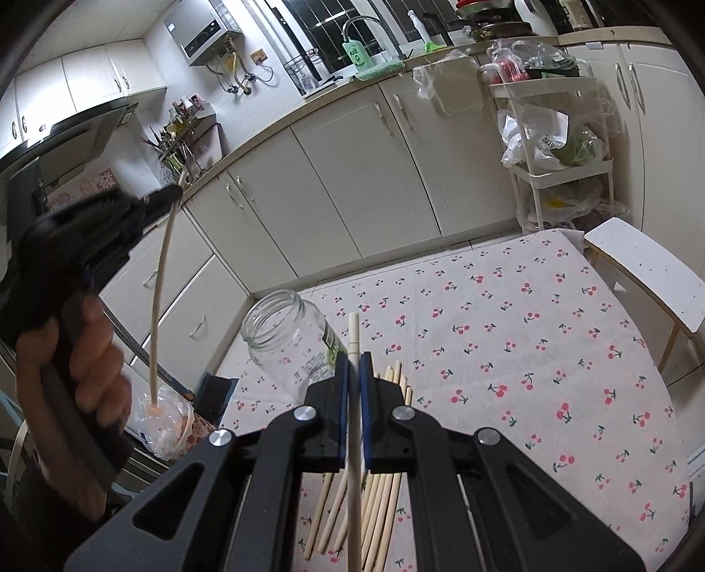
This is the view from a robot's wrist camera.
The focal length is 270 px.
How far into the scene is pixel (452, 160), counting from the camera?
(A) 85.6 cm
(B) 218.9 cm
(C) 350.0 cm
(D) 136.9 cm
A
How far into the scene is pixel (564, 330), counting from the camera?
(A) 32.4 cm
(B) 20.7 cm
B
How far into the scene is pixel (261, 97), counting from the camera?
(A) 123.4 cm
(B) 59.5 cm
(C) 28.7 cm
A
